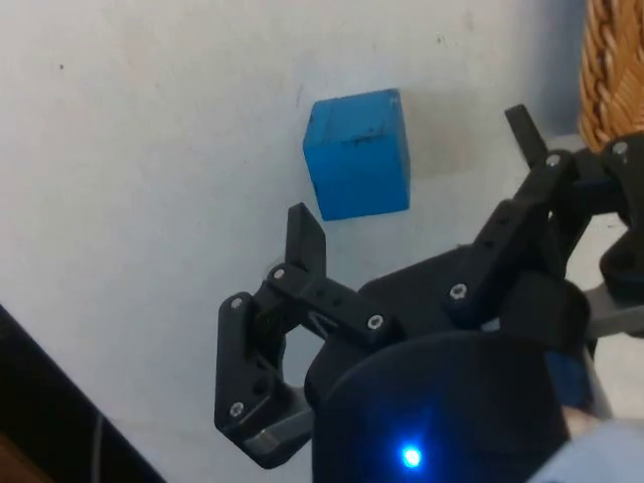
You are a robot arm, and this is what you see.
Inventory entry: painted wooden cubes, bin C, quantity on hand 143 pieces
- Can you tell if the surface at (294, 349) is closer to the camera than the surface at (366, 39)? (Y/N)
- N.
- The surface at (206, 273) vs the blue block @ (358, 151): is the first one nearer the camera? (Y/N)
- N.
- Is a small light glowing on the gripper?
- Yes, it's glowing.
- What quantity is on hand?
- 143 pieces
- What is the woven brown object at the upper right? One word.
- Basket
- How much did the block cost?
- Can't tell from the photo.
